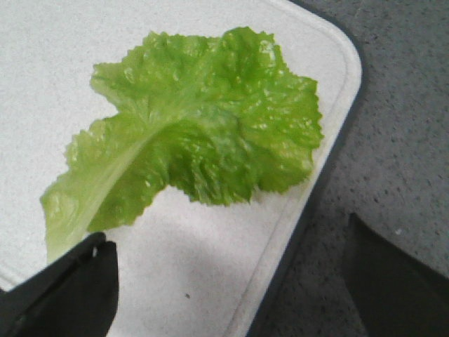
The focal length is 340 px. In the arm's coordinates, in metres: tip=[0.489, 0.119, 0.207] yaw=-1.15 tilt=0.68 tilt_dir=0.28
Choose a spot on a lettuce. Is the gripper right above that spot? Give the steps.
Lettuce: at (215, 122)
Going straight down, the gripper lands at: (215, 263)
Error right in the image ≈ -0.002 m
Error up in the image ≈ 0.070 m
Image right, in the arm's axes = (cos(yaw), sin(yaw)) = (cos(-1.15), sin(-1.15)) = (0.408, -0.913)
Image up, in the arm's axes = (-sin(yaw), cos(yaw)) = (0.913, 0.408)
Move = error right × image right + error up × image up = -0.002 × (0.408, -0.913) + 0.070 × (0.913, 0.408) = (0.063, 0.030) m
New position = tip + move = (0.489, 0.119) + (0.063, 0.030) = (0.552, 0.149) m
Distance to move = √(0.063² + 0.030²) = 0.070 m
Lined up (within 0.02 m)? 0.070 ≥ 0.02, so no
